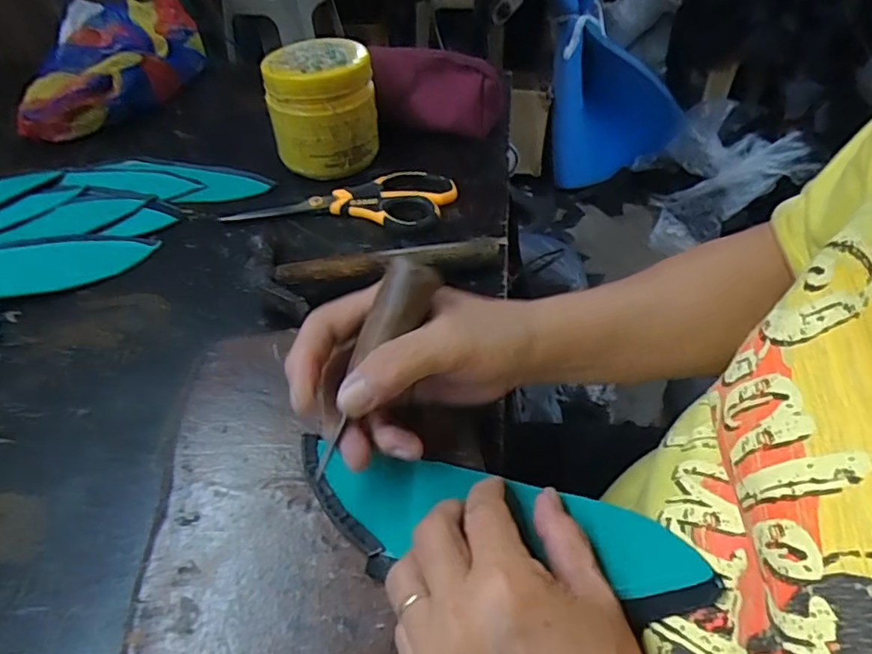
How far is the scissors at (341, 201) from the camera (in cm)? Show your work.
Edges: (219, 218), (440, 216)
Real size across the line of sight ≈ 20.1 cm
Size in pixels = √((440 − 219)² + (218 − 216)²) = 221 px
Focal length ≈ 580 px
Distance = focal length × real size ÷ size in pixels = 580 × 20.1 ÷ 221 = 52.8 cm
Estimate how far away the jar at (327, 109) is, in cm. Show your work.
Edges: (320, 38), (320, 181)
Real size across the line of sight ≈ 13.5 cm
Size in pixels = 181 − 38 = 143 px
Distance = focal length × real size ÷ size in pixels = 580 × 13.5 ÷ 143 = 54.8 cm
